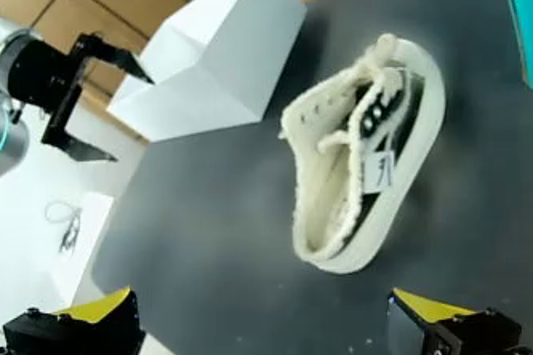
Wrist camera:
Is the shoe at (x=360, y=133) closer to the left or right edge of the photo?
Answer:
Right.
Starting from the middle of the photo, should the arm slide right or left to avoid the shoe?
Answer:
Left.
